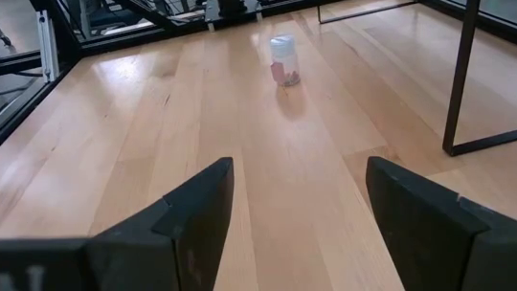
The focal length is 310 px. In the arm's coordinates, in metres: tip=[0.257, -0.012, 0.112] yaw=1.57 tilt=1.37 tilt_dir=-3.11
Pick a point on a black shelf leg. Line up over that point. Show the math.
Black shelf leg: at (467, 52)
Going straight down, the gripper lands: below the picture
Gap right in the picture ~ 0.122 m
Gap up in the picture ~ 0.125 m
Picture right, in the arm's axes = (cos(yaw), sin(yaw)) = (cos(1.57), sin(1.57)) = (0.001, 1.000)
Picture up, in the arm's axes = (-sin(yaw), cos(yaw)) = (-1.000, 0.001)
Move = gap right * picture right + gap up * picture up = 0.122 * (0.001, 1.000) + 0.125 * (-1.000, 0.001) = (-0.125, 0.122) m
Goal = tip + move = (0.257, -0.012) + (-0.125, 0.122) = (0.132, 0.110) m
Distance to move = sqrt((-0.125)**2 + 0.122**2) = 0.175 m
Lined up already (within 0.02 m)? 0.175 >= 0.02, so no
